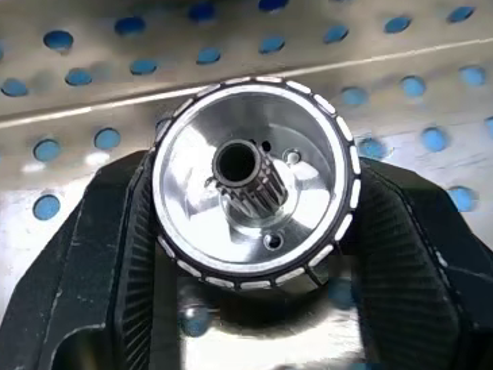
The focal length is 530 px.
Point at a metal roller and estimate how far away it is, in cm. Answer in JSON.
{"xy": [257, 169], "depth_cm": 8.5}
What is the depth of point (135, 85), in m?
0.123
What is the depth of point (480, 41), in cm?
12.7
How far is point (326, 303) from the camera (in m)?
0.101
